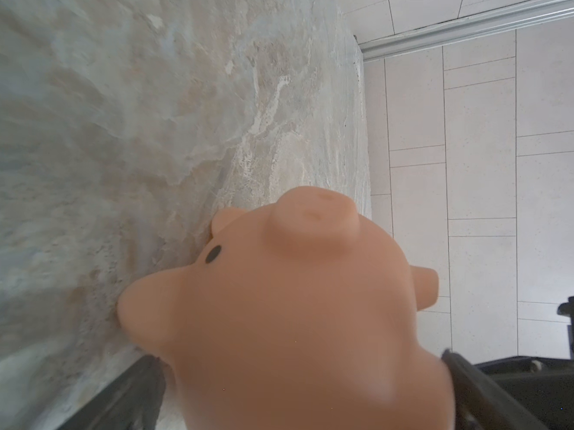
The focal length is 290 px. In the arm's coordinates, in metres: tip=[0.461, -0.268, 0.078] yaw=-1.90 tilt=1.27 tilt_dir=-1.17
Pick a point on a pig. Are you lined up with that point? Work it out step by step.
Pig: at (302, 309)
Spot straight below the gripper: (161, 346)
Error right in the image ≈ -0.023 m, after correcting for the viewing angle (in raw pixels, the point is right of the landing spot)
Error up in the image ≈ 0.018 m
Image right, in the arm's axes = (cos(yaw), sin(yaw)) = (cos(-1.90), sin(-1.90)) = (-0.323, -0.946)
Image up, in the arm's axes = (-sin(yaw), cos(yaw)) = (0.946, -0.323)
Move = error right · image right + error up · image up = -0.023 · (-0.323, -0.946) + 0.018 · (0.946, -0.323) = (0.024, 0.016) m
Target = tip + move = (0.461, -0.268) + (0.024, 0.016) = (0.485, -0.252) m
Length of the move = √(0.024² + 0.016²) = 0.029 m
Lined up (within 0.02 m)? 0.029 ≥ 0.02, so no
